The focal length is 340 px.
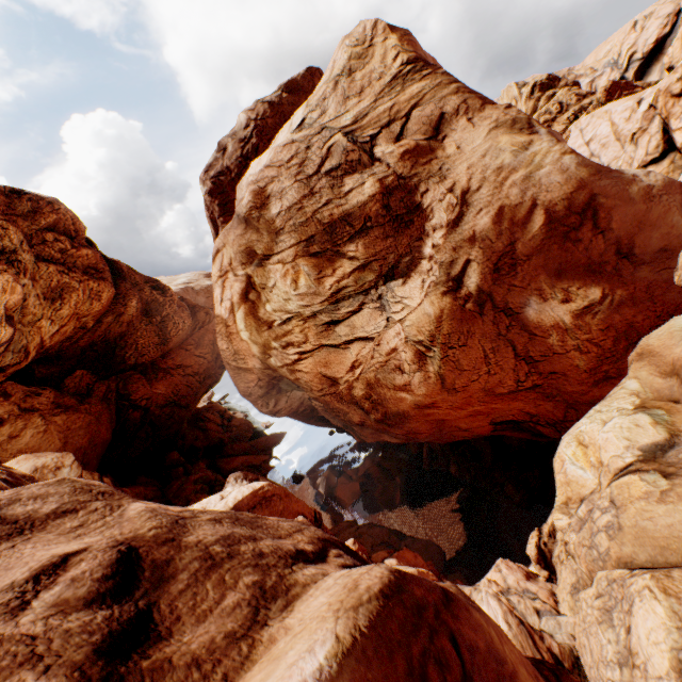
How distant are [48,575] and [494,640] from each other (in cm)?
526

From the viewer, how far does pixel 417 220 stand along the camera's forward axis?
1773 centimetres

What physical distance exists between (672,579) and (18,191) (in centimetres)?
3665

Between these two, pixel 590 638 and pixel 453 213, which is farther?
pixel 453 213

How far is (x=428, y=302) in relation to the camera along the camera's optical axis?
1662 cm

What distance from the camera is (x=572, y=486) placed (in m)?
12.1

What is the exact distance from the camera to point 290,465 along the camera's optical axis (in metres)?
43.5

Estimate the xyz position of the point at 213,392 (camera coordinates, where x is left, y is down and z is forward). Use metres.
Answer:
(28.99, 11.77, 77.62)

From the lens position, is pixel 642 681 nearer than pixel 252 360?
Yes

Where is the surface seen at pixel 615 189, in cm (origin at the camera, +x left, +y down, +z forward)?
(-1154, -638, 1434)

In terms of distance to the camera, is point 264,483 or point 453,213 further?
point 453,213

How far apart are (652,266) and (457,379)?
9.34 meters

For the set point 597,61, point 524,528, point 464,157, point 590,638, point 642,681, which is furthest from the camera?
point 597,61

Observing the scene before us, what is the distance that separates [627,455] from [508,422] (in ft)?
28.0

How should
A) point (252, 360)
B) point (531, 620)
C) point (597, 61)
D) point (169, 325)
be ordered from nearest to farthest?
point (531, 620) → point (252, 360) → point (169, 325) → point (597, 61)

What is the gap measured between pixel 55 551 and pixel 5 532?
3.35 ft

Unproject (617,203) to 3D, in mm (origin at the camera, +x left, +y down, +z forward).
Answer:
(-11531, -5754, 14219)

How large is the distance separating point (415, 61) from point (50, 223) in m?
27.2

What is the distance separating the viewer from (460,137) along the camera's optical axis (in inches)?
734

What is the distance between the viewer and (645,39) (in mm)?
66188

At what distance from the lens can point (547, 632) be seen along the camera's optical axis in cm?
1047

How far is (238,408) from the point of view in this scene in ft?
213

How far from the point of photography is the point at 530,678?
4.76 meters
